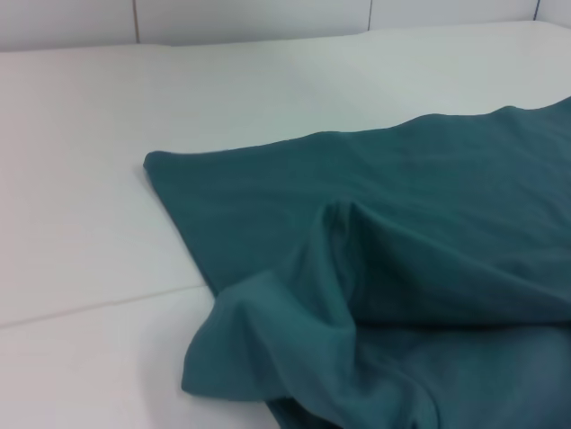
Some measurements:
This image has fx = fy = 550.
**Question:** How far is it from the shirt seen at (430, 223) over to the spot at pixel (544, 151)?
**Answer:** The 3D distance between the shirt seen at (430, 223) and the spot at pixel (544, 151) comes to 0.206 m.

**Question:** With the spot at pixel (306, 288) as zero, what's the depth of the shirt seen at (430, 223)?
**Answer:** Relative to the spot at pixel (306, 288), the shirt seen at (430, 223) is further back by 0.137 m.

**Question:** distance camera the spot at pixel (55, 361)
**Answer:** The camera is separated from the spot at pixel (55, 361) by 0.291 m.

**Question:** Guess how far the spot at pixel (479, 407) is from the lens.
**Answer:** Relative to the camera, the spot at pixel (479, 407) sits at a depth of 0.271 m.

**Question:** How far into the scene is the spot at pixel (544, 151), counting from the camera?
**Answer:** In camera coordinates, the spot at pixel (544, 151) has a depth of 0.553 m.

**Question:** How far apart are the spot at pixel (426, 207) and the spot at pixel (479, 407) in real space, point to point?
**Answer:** The estimated distance from the spot at pixel (479, 407) to the spot at pixel (426, 207) is 0.204 m.

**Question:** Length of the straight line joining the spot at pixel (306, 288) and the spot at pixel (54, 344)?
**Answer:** The distance from the spot at pixel (306, 288) to the spot at pixel (54, 344) is 0.142 m.

